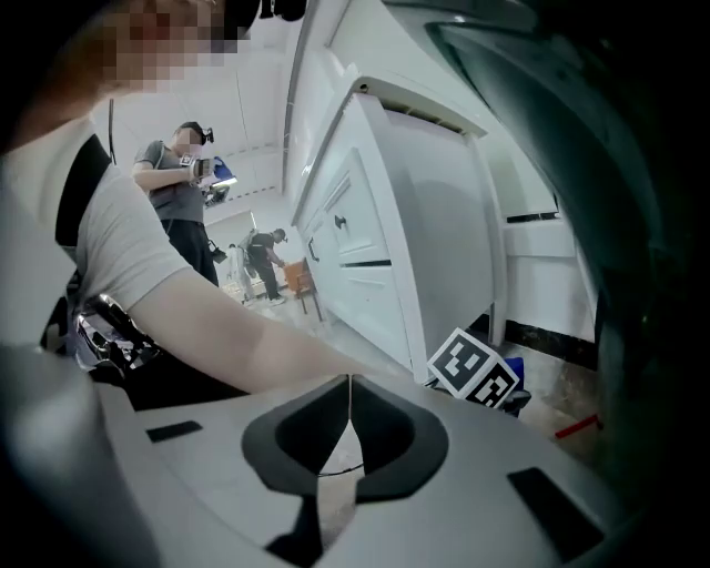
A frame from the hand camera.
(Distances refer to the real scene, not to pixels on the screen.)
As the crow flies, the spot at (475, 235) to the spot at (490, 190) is 18 cm.
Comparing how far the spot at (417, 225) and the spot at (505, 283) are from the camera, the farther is the spot at (505, 283).
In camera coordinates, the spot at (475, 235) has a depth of 39 cm.
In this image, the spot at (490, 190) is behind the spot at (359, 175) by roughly 11 cm.
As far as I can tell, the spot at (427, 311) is 30 cm from the camera.
